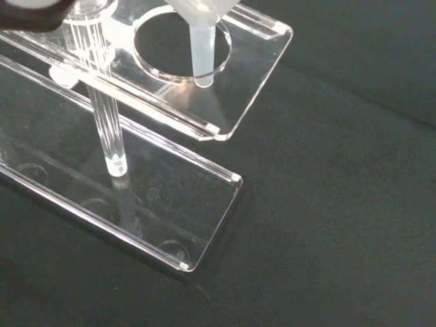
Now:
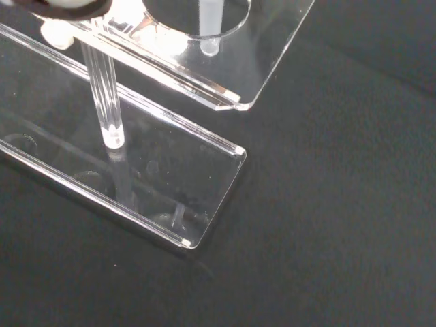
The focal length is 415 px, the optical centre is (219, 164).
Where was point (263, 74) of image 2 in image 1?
[241, 109]
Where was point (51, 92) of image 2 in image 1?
[60, 125]
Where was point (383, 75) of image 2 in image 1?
[374, 105]
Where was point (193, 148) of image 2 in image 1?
[192, 176]
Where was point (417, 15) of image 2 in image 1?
[407, 48]
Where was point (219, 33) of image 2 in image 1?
[203, 73]
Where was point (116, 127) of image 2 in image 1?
[119, 157]
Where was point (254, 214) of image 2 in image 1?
[250, 238]
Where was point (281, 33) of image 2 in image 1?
[257, 72]
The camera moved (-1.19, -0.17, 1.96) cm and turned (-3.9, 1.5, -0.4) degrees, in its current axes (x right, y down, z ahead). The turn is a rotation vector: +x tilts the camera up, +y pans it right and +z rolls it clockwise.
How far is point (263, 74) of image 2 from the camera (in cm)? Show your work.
Same point in image 1: (241, 109)
Lens distortion: small
Corrected for the turn = (241, 109) rotated by (3.9, -1.5, 0.4) degrees = (231, 80)
Shift in x = 231 - 263 = -32 px
Pixels from centre = 231 - 219 = 12 px
Depth = (focal length * move right - pixels from centre * move ahead) / shift = (415 * (-1.19) - 12 * 1.96) / (-32) = (-493.85 - 23.52) / (-32) = -517.37 / (-32) = 16.2 cm
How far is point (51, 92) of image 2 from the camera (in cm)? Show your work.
Same point in image 1: (60, 125)
Lens distortion: small
Corrected for the turn = (60, 125) rotated by (3.9, -1.5, 0.4) degrees = (46, 95)
Shift in x = 46 - 51 = -5 px, too small to triangulate
Depth ~ 35.3 cm
